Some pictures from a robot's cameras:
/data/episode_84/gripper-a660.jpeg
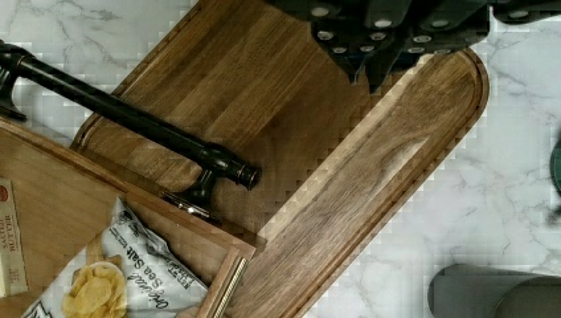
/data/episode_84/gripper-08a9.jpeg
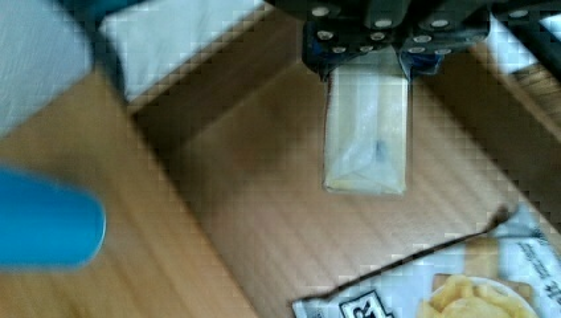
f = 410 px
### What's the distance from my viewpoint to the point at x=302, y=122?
13.2 in

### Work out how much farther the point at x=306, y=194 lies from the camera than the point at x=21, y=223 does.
6.0 in

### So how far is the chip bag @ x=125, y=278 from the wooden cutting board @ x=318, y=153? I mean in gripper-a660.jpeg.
8.6 in

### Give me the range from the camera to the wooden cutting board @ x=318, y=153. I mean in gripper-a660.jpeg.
16.8 in

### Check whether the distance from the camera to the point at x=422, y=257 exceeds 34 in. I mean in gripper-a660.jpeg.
no

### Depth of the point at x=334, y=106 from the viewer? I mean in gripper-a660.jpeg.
17.0 in

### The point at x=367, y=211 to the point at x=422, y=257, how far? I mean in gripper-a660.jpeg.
2.9 in

